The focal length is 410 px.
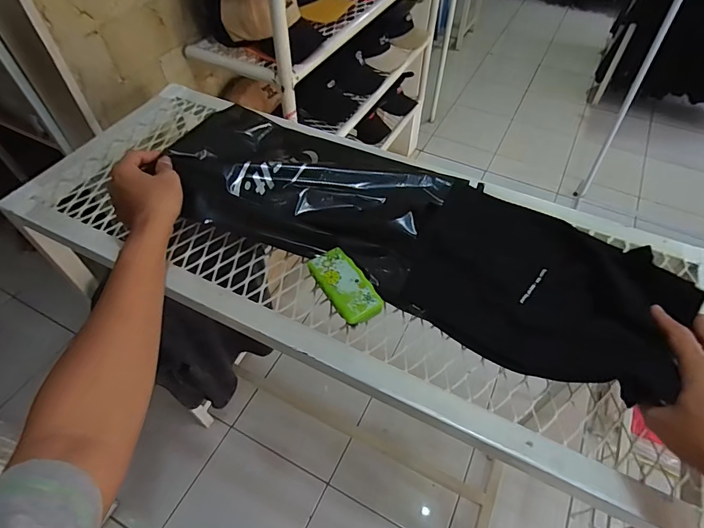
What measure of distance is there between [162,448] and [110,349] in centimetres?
120.7

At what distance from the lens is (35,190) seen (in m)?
0.65

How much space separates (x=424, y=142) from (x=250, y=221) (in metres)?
2.11

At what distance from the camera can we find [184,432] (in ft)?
4.61

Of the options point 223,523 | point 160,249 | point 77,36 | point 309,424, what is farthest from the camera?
point 309,424

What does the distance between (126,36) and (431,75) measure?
1.86m

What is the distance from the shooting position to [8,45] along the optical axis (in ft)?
2.48

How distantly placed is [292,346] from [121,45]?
2.363 ft

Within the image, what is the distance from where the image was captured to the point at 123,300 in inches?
15.80

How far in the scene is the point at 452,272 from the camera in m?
0.54

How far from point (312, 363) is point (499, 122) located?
2.48 metres

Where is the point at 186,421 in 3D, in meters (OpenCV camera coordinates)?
(-0.567, 0.539, 1.416)

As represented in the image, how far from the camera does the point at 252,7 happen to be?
32.16 inches

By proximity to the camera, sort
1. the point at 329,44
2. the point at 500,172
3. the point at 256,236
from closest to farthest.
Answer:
the point at 256,236, the point at 329,44, the point at 500,172

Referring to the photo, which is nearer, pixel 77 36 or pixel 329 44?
pixel 77 36

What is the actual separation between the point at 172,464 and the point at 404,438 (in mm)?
781

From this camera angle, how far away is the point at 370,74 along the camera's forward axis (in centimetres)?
133.0

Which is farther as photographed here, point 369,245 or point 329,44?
point 329,44

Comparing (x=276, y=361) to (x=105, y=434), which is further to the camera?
(x=276, y=361)

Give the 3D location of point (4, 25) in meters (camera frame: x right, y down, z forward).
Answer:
(-0.615, -0.422, 0.730)

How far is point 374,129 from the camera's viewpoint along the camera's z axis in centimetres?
156.2

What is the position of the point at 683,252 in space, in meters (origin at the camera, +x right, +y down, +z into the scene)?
(0.457, -0.016, 0.566)

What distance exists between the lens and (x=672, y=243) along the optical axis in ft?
1.90
